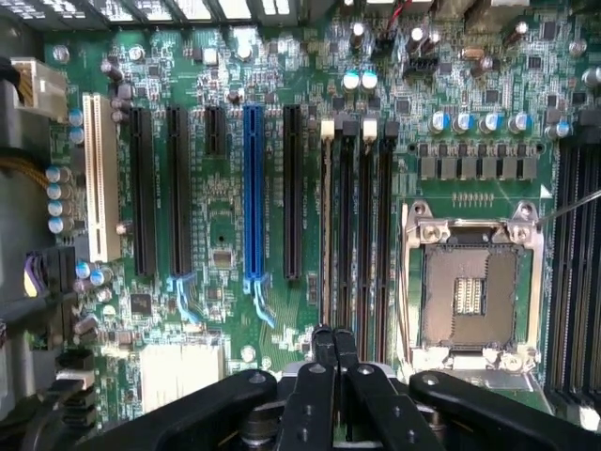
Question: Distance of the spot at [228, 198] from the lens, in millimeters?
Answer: 203 mm

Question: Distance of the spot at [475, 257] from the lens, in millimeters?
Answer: 197 mm

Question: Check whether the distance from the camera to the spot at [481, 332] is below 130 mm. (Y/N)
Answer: N

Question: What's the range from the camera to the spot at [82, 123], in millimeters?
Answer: 194 mm

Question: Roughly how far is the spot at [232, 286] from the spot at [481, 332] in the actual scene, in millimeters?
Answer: 139 mm

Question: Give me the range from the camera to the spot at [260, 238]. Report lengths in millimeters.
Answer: 199 mm

